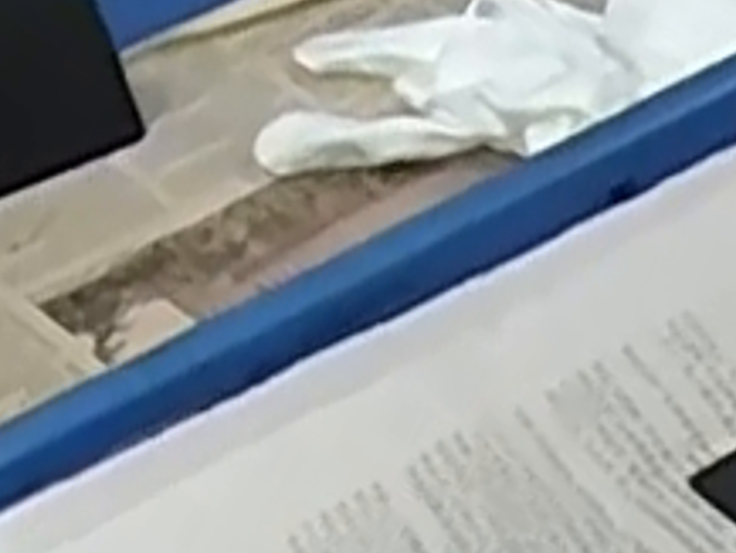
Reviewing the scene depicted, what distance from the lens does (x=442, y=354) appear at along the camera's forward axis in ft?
1.346

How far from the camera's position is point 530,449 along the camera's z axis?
1.304ft

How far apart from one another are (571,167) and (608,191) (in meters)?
0.012

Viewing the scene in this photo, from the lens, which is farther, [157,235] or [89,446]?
[157,235]

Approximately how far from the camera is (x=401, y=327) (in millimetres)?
416

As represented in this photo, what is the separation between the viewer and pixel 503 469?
1.291 feet

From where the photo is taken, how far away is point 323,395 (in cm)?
40.4

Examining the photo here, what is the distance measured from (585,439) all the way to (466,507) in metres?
0.031

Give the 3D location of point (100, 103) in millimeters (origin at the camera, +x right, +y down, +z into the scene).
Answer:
(-83, -54, 591)

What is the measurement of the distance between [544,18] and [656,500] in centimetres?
22.8

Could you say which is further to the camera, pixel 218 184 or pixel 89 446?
pixel 218 184

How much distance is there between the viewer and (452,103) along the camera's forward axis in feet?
1.811

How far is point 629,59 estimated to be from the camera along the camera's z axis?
0.536 metres

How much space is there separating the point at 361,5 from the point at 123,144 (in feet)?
0.312

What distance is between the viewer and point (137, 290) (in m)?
0.534

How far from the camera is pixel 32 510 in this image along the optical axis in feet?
1.262

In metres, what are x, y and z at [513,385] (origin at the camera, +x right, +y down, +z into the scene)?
(0.031, 0.023, 0.406)

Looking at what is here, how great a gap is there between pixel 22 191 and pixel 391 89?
11.6 centimetres

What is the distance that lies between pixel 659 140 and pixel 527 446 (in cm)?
9.0

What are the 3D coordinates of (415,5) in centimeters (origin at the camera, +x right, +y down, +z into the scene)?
(1.6, -8.9, 62.2)

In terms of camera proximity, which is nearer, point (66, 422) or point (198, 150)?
point (66, 422)
